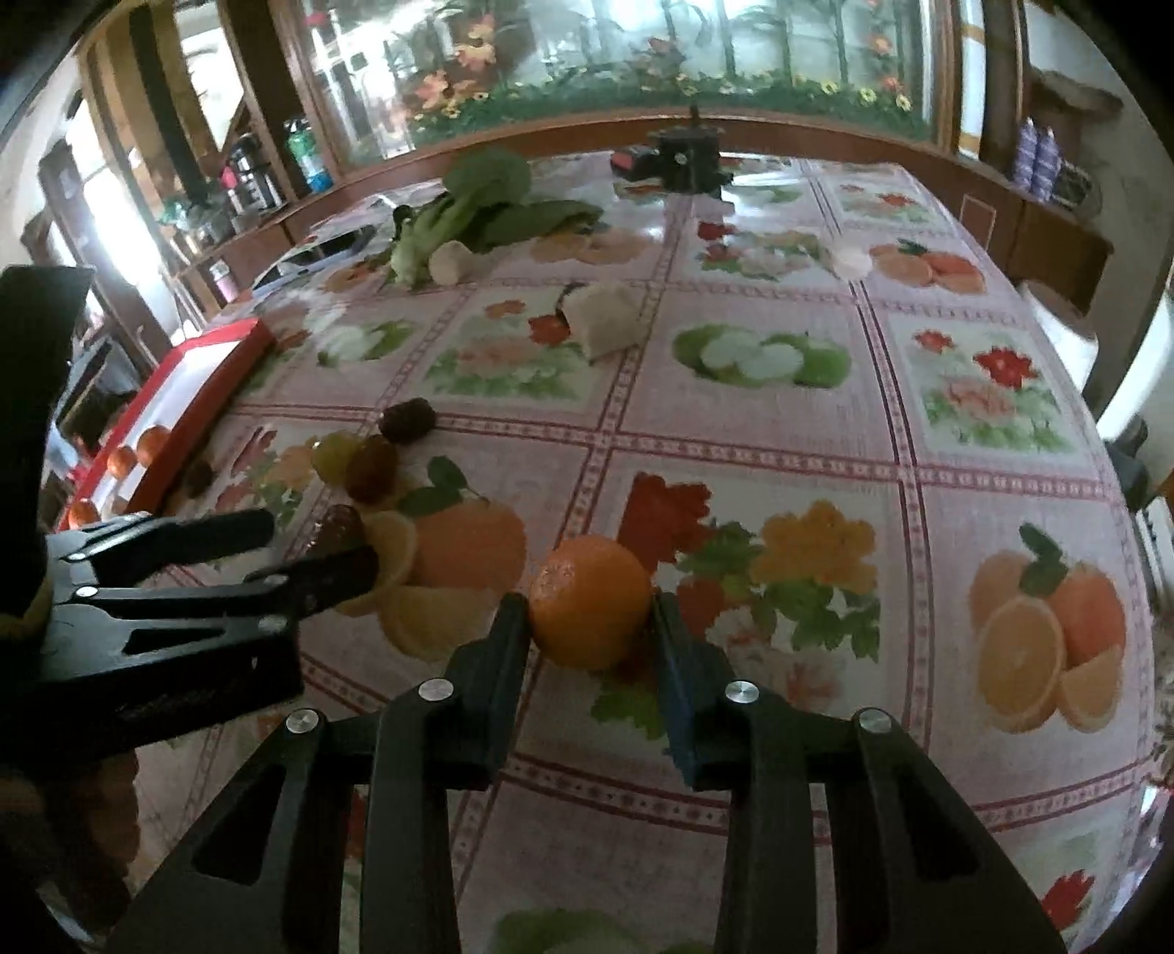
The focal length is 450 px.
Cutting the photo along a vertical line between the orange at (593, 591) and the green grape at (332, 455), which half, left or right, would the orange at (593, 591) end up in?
Right
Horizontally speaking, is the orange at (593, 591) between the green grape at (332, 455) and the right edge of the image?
Yes
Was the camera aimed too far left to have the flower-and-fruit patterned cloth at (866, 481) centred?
Yes
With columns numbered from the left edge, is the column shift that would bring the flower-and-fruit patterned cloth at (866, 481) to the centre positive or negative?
Negative
